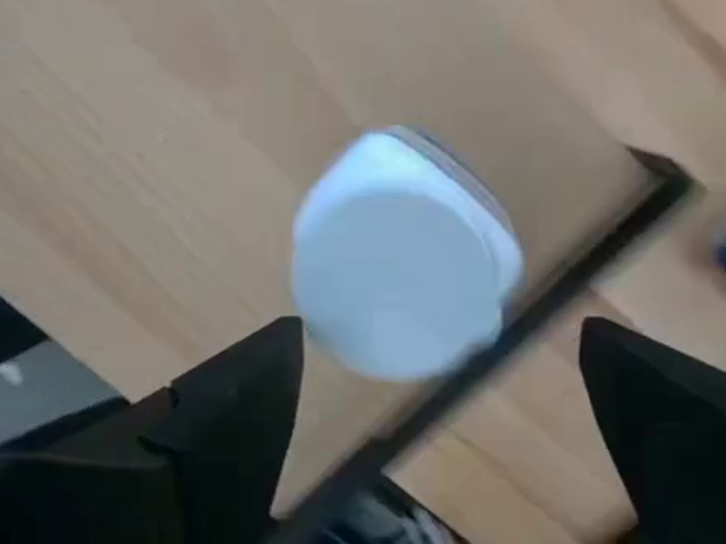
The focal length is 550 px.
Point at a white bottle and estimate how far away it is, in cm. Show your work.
Position in the image: (406, 259)
Endpoints: (318, 182), (481, 346)
Apparent size = sqrt((481 - 318)^2 + (346 - 182)^2) = 231 px
Actual size: about 4.2 cm
Distance = focal length * actual size / apparent size = 550 * 4.2 / 231 = 10.0 cm
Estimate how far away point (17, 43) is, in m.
0.184
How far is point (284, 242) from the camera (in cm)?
19.0
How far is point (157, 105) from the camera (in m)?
0.183
